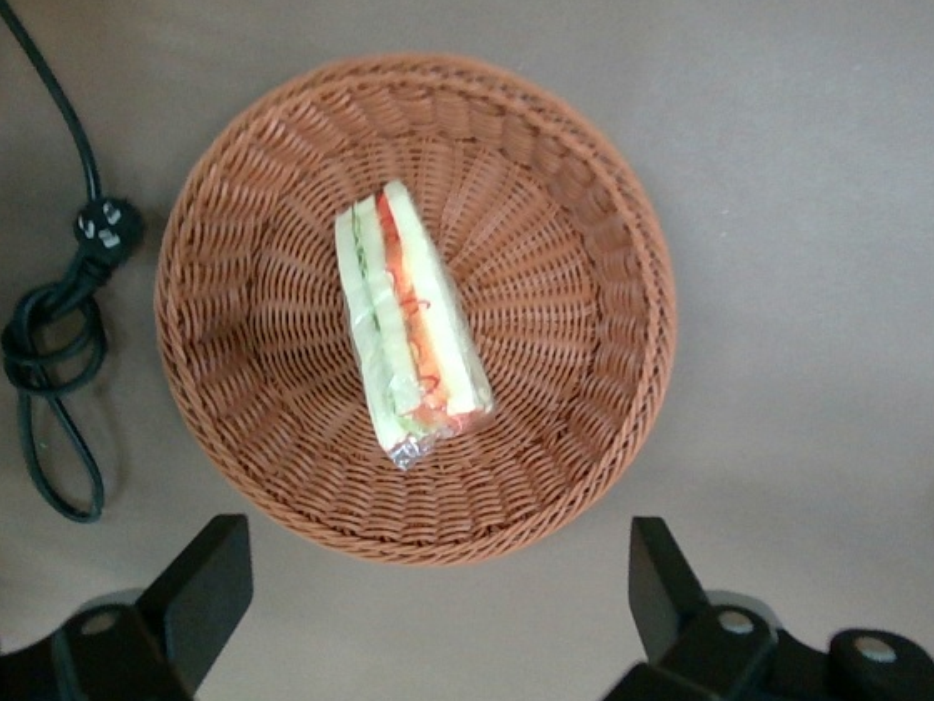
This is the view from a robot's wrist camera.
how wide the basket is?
About 28.9 centimetres.

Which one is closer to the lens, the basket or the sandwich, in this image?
The sandwich.

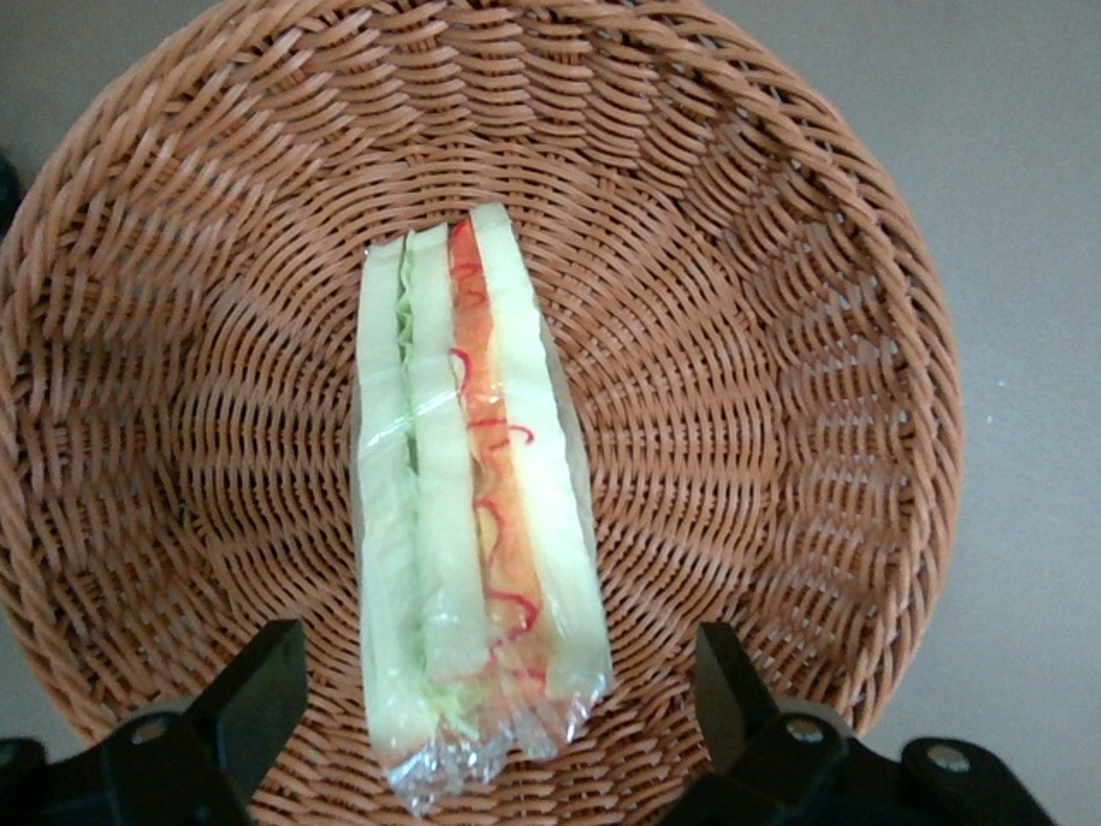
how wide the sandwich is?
About 5.4 centimetres.

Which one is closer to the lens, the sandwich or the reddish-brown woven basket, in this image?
The sandwich.

